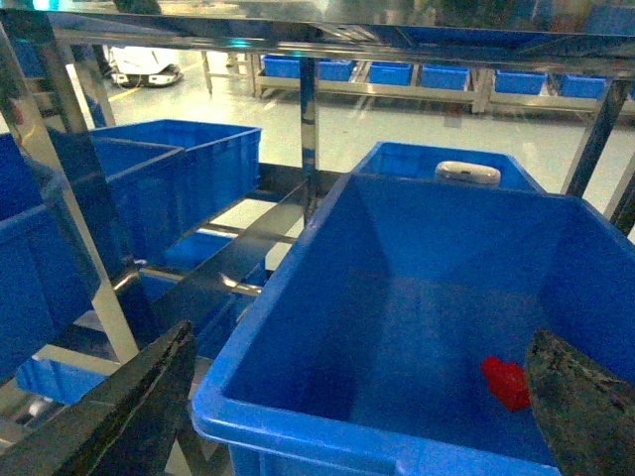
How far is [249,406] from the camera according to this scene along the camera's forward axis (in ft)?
0.70

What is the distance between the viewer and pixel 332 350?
0.51 m

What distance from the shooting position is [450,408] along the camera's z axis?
0.44 metres

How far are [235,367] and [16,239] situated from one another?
33.4cm

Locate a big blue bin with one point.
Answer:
[327, 422]

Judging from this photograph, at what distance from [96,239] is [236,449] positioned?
0.25 m

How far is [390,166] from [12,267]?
31.47 inches

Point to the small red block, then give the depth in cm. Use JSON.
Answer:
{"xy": [506, 382], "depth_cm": 42.1}

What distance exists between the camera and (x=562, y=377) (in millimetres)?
84

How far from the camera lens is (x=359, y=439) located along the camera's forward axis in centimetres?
19.6

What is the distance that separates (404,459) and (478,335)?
1.304ft

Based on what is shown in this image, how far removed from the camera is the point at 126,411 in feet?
0.23

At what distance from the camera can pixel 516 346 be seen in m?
0.53

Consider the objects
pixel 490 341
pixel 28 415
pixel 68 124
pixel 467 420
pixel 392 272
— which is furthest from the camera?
pixel 28 415

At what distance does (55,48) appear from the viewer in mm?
300

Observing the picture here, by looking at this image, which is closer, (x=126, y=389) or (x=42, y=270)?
(x=126, y=389)

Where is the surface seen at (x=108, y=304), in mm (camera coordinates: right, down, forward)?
(-226, 62, 411)

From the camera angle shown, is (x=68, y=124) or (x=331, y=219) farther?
(x=331, y=219)

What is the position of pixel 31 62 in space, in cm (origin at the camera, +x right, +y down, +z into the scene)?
(-21.1, -13.2, 28.3)
